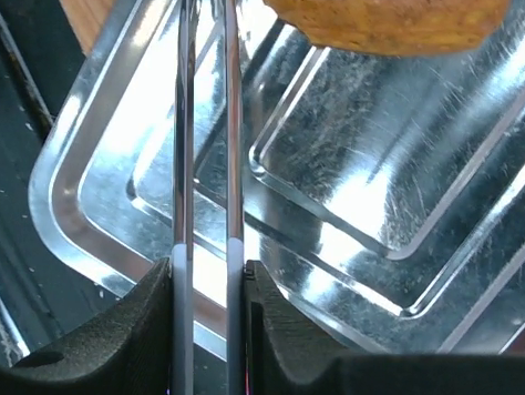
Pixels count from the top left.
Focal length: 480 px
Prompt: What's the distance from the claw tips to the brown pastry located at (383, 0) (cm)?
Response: About 12 cm

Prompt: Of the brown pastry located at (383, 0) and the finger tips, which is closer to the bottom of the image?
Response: The finger tips

